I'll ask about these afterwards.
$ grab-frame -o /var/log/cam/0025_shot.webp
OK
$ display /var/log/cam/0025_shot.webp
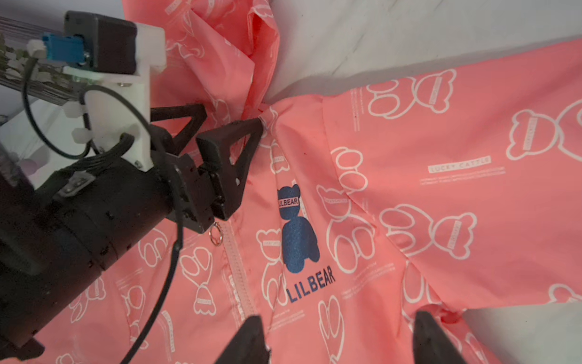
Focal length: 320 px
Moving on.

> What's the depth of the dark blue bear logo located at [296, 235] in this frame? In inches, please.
11.0 inches
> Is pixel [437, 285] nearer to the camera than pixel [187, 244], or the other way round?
pixel [437, 285]
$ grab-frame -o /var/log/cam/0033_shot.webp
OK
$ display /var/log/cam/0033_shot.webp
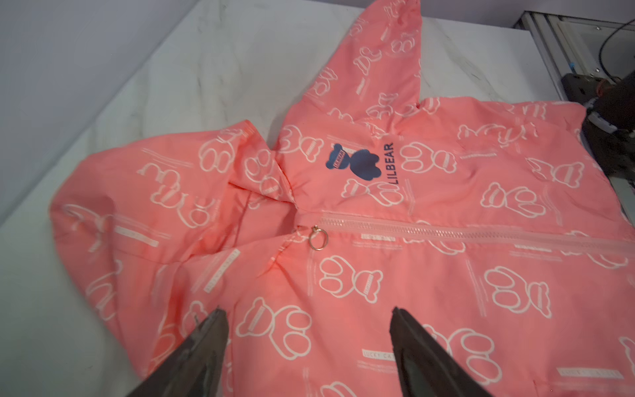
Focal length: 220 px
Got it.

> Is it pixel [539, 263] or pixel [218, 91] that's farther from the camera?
pixel [218, 91]
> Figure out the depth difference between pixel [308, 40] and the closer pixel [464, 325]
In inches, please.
8.8 inches
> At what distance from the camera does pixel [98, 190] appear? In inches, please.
9.1 inches
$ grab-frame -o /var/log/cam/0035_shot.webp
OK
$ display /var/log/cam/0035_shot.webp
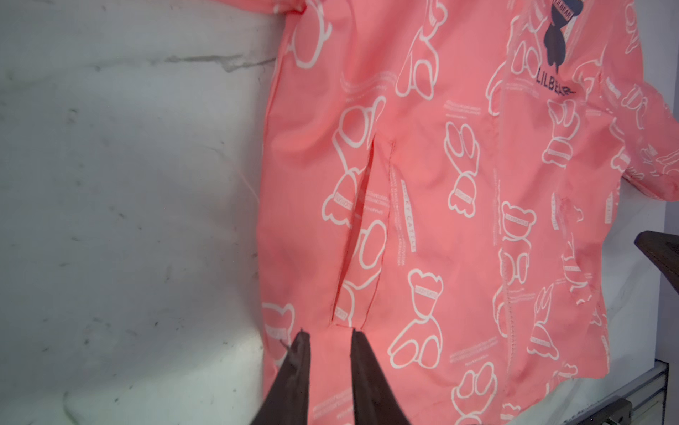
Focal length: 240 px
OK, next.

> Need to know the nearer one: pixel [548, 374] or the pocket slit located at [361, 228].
the pocket slit located at [361, 228]
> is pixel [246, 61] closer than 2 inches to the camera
nope
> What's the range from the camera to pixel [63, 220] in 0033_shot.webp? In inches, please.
9.0 inches
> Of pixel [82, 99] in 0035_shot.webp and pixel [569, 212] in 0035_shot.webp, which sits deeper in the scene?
pixel [569, 212] in 0035_shot.webp
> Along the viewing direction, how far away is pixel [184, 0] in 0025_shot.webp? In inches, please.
12.0 inches
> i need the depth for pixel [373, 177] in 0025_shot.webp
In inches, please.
9.8 inches
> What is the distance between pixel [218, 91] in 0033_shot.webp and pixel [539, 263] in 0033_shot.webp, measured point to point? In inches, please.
18.7 inches
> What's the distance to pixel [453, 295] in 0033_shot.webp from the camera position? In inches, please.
8.7 inches
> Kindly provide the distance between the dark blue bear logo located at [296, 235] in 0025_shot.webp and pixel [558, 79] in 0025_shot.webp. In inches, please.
8.8 inches
